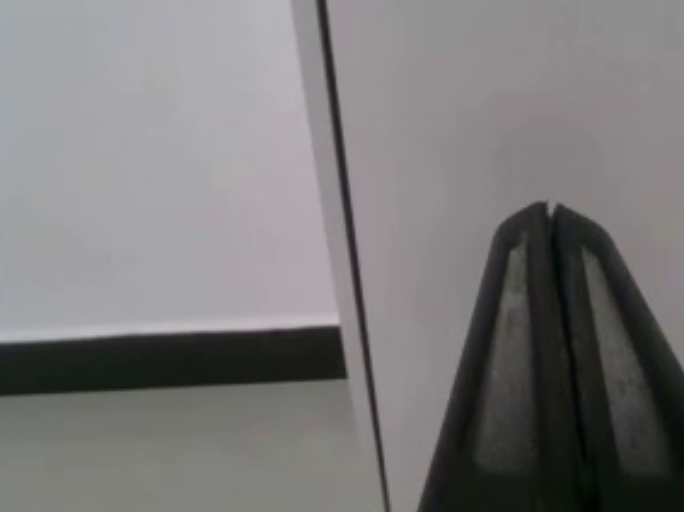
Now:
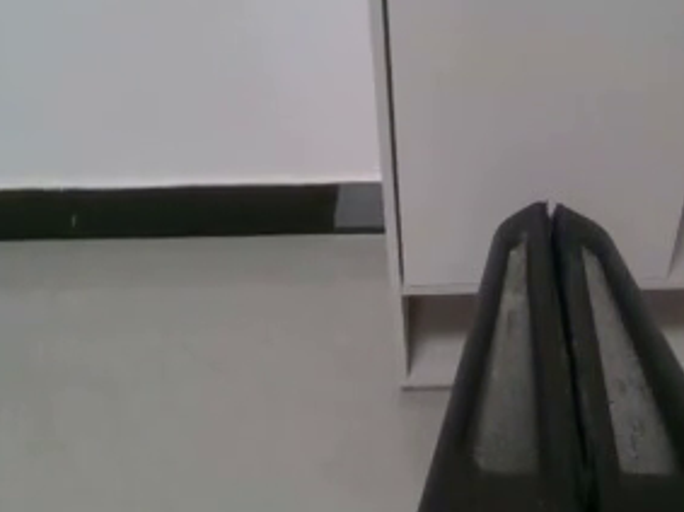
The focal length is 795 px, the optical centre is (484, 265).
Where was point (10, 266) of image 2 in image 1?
out of view
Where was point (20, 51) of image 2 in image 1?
out of view
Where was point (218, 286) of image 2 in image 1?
[159, 464]
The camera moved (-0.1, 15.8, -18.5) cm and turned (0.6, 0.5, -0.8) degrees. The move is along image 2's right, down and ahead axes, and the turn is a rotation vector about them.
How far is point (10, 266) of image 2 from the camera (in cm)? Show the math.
Match in image 1: out of view, so can't triangulate
Depth by eye: about 90.5 cm
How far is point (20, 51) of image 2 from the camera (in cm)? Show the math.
Match in image 1: out of view, so can't triangulate
Depth by eye: about 79.7 cm
